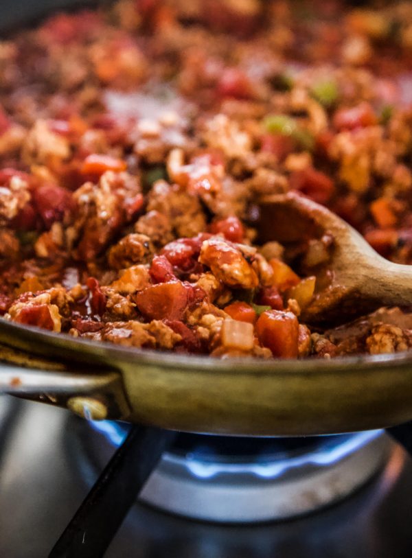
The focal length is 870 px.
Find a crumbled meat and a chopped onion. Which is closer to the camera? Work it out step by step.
Crumbled meat: at (178, 208), depth ≈ 32.8 cm
Chopped onion: at (237, 335), depth ≈ 26.2 cm
Compare the depths: 26.2 < 32.8
Closer: chopped onion
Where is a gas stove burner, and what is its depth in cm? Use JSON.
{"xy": [248, 471], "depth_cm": 29.8}
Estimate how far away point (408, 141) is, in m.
0.389
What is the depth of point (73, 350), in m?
0.237
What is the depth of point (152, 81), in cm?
44.2
